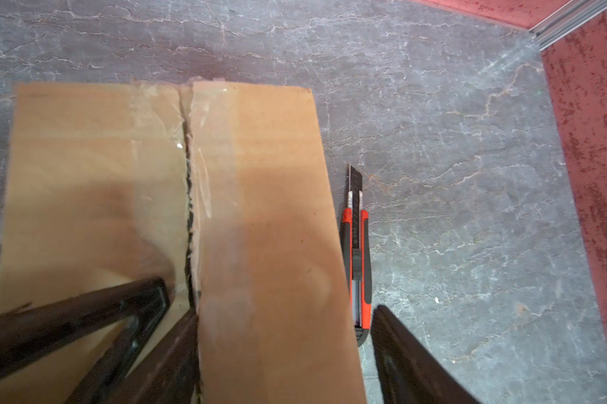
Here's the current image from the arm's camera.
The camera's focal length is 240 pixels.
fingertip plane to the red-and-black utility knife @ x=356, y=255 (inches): 6
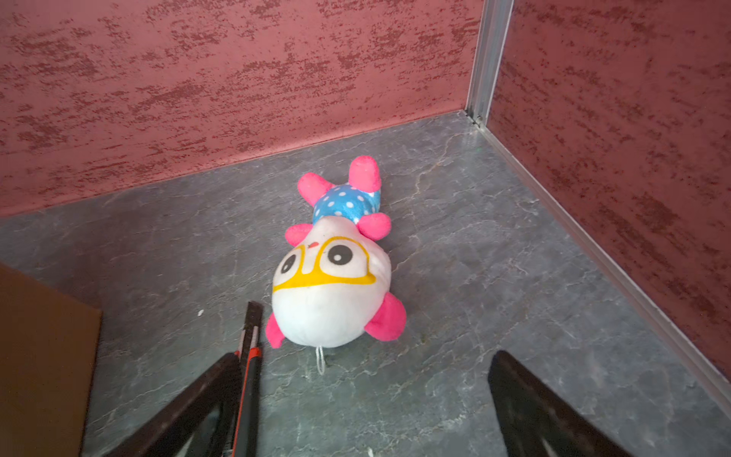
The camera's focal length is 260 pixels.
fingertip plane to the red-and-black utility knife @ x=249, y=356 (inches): 4
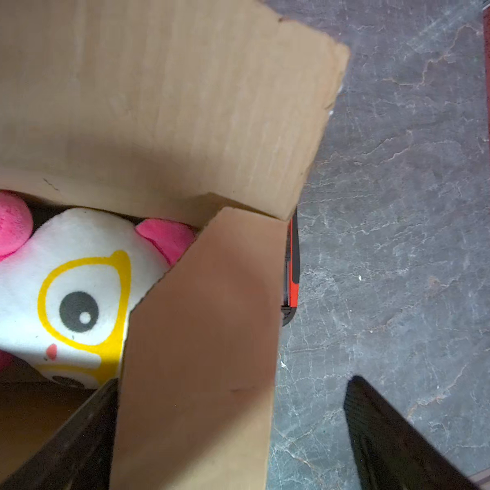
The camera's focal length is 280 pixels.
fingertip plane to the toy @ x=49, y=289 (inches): 2
